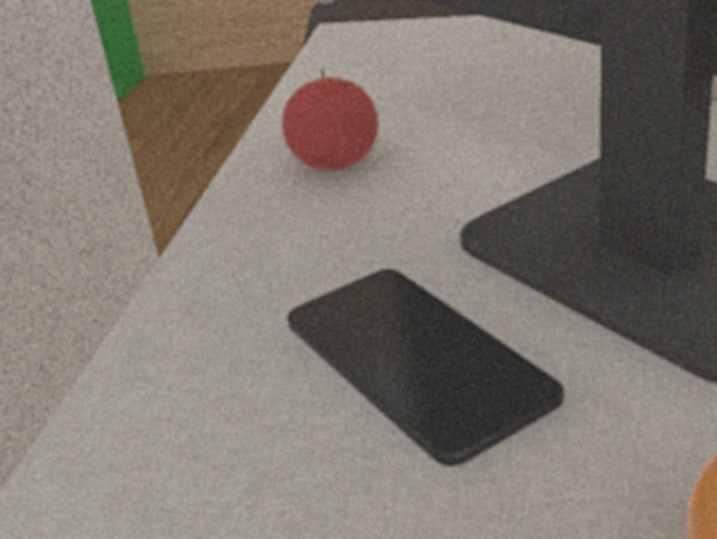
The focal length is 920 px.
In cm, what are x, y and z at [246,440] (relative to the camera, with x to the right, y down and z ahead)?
(-5.4, 8.3, 45.5)

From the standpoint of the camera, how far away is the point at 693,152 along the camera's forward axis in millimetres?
478

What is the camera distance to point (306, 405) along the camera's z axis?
47.2cm

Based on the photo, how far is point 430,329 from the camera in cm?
50.0

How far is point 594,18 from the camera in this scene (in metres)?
0.517

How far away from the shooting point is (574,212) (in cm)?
58.6

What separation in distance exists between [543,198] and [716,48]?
6.87 inches

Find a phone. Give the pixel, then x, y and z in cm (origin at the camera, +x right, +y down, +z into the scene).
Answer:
(426,364), at (3.5, 4.9, 47.4)

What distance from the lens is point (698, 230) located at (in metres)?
0.510

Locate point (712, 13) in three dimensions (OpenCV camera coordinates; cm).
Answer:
(17.6, -12.8, 44.4)

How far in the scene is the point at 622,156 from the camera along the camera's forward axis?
1.659 ft

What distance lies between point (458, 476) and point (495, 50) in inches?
23.07

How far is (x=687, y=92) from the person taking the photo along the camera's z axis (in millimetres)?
456
